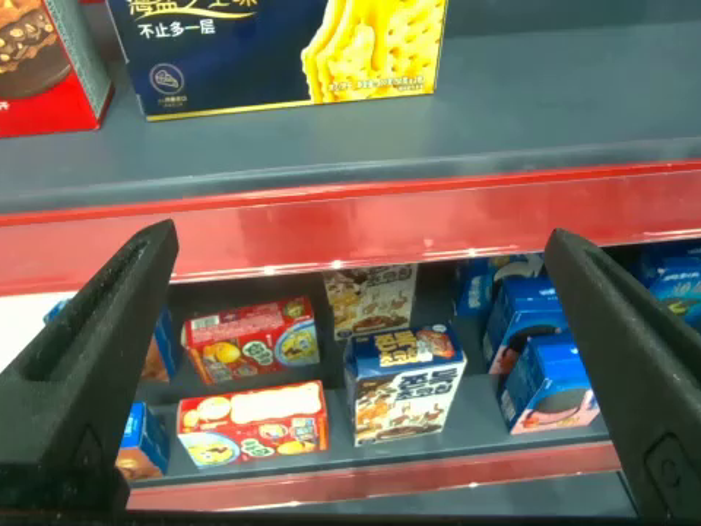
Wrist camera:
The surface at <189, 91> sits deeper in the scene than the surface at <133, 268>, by 146 millimetres.
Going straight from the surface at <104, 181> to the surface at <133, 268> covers 149 millimetres.
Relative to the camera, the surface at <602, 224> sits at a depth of 246 millimetres.
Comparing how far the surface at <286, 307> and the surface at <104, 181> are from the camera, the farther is the surface at <286, 307>.
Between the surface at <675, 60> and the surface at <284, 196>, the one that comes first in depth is the surface at <284, 196>.
